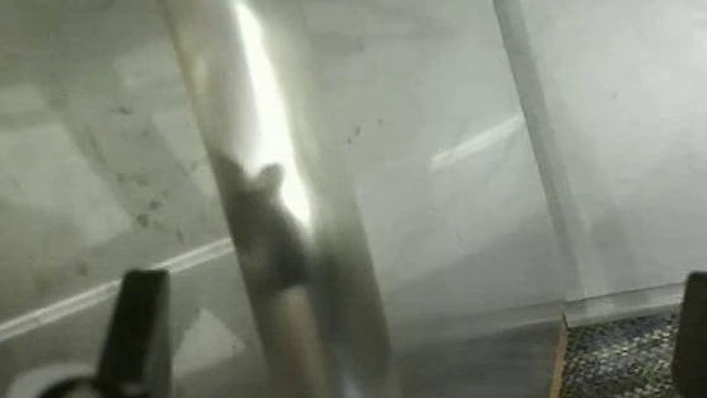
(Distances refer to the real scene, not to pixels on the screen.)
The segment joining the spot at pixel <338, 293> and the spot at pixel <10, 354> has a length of 6.2 cm.
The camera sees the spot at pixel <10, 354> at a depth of 16.8 cm.
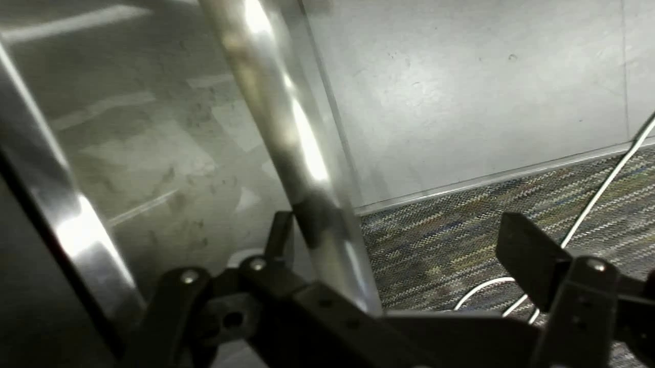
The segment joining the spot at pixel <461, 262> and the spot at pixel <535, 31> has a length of 60.1 cm.
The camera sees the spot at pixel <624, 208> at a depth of 97.0 cm.
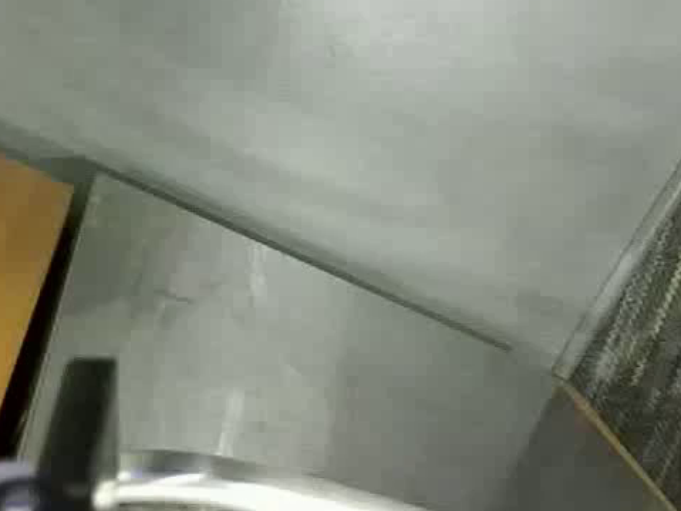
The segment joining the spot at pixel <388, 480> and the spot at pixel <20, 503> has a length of 70.3 cm.
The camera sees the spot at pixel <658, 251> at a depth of 138.0 cm.
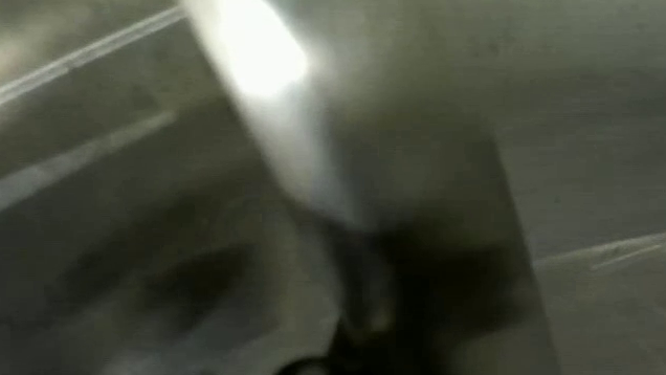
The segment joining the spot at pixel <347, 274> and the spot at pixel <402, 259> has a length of 0.9 cm.
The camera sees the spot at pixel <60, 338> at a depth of 13.6 cm.
